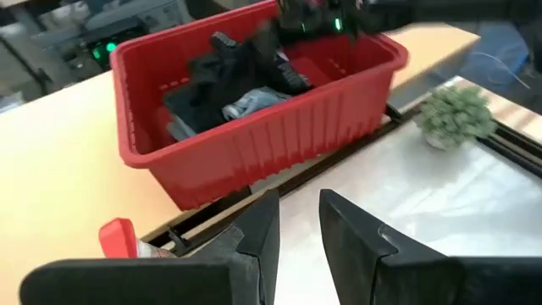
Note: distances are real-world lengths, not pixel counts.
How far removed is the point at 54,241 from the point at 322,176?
60.6 centimetres

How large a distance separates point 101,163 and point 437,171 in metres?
0.828

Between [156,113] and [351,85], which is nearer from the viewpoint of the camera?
[351,85]

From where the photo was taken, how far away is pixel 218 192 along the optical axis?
55.6 centimetres

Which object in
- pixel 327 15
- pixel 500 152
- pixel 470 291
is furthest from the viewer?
pixel 500 152

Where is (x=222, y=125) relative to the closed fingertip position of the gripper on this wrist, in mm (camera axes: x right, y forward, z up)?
(-94, 340, 67)

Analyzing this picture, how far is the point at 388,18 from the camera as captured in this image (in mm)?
423

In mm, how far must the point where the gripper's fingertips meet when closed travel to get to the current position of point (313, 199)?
528

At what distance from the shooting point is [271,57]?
18.92 inches

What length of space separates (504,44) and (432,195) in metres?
2.056

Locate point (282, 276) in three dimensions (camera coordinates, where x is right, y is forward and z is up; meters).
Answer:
(0.017, 0.521, -0.231)

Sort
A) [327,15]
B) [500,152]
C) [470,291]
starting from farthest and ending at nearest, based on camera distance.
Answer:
[500,152] > [327,15] > [470,291]

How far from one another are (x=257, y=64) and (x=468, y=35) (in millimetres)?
820

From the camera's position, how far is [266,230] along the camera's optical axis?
7.1 centimetres

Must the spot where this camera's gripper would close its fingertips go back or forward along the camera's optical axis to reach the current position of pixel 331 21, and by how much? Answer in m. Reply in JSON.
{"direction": "forward", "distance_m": 0.343}

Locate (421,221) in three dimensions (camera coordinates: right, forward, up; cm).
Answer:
(30.2, 55.7, -13.5)

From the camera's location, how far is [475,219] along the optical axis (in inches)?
21.46

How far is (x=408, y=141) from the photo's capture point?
27.57 inches

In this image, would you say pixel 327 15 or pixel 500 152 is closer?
pixel 327 15

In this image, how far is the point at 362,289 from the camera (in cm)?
6.3

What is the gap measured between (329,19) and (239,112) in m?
0.233

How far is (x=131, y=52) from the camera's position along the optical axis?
650mm

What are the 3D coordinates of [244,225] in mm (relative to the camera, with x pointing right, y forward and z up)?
(-8, 72, -18)

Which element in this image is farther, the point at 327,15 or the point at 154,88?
the point at 154,88

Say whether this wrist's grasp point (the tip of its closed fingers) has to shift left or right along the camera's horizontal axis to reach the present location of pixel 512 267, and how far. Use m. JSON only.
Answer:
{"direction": "right", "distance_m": 0.020}

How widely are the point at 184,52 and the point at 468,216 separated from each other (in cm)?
75.6

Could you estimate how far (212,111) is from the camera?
585 mm
